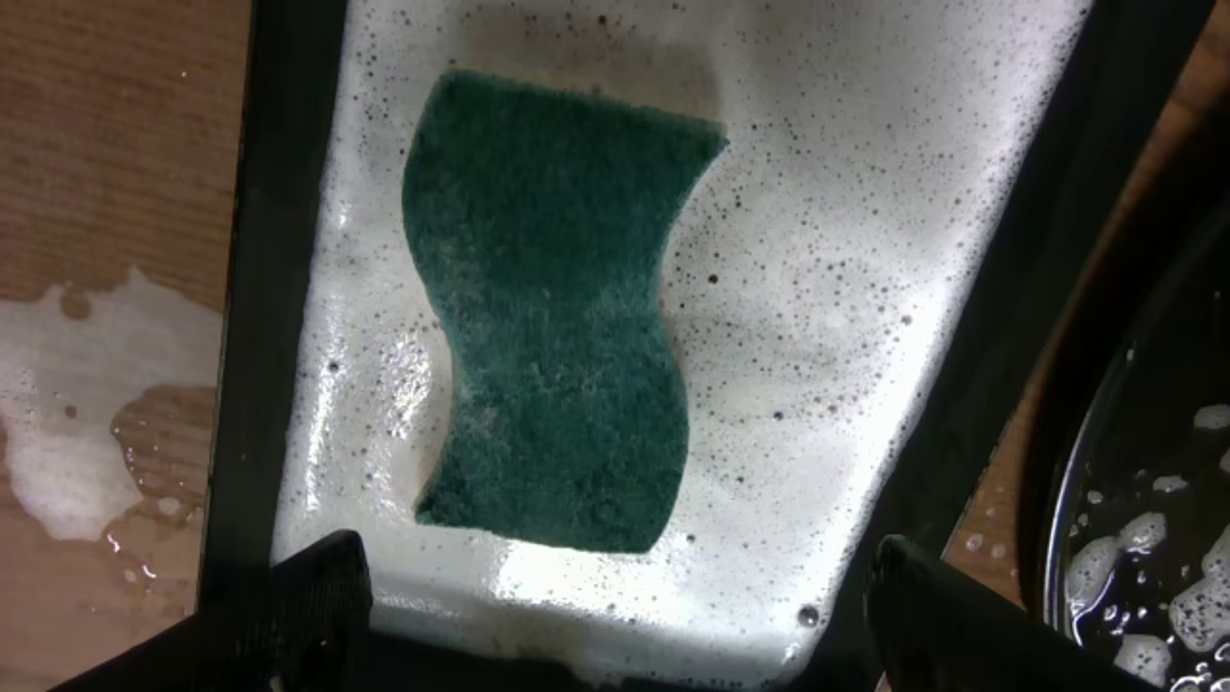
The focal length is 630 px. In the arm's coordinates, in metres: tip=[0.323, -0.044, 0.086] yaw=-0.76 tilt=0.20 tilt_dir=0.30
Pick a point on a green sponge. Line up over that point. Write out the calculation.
Green sponge: at (558, 346)
Going straight down, the gripper lands at: (589, 387)
Error right in the picture: about -0.008 m
Error up in the picture: about 0.012 m
Picture right, in the arm's axes = (cos(yaw), sin(yaw)) = (cos(-0.76), sin(-0.76)) = (0.725, -0.689)
Picture up, in the arm's axes = (-sin(yaw), cos(yaw)) = (0.689, 0.725)
Move = error right * picture right + error up * picture up = -0.008 * (0.725, -0.689) + 0.012 * (0.689, 0.725) = (0.002, 0.014) m
New position = tip + move = (0.323, -0.044) + (0.002, 0.014) = (0.325, -0.030) m
Distance to move = sqrt(0.002^2 + 0.014^2) = 0.014 m
Lined up to begin with (within 0.02 m)? 0.014 < 0.02, so yes
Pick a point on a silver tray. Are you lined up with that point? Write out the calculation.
Silver tray: at (844, 229)
Going straight down, the gripper lands at: (589, 387)
Error right in the picture: about 0.070 m
Error up in the picture: about 0.043 m
Picture right, in the arm's axes = (cos(yaw), sin(yaw)) = (cos(-0.76), sin(-0.76)) = (0.725, -0.689)
Picture up, in the arm's axes = (-sin(yaw), cos(yaw)) = (0.689, 0.725)
Move = error right * picture right + error up * picture up = 0.070 * (0.725, -0.689) + 0.043 * (0.689, 0.725) = (0.080, -0.017) m
New position = tip + move = (0.323, -0.044) + (0.080, -0.017) = (0.403, -0.061) m
Distance to move = sqrt(0.080^2 + (-0.017)^2) = 0.082 m
Lined up (within 0.02 m)? 0.082 >= 0.02, so no
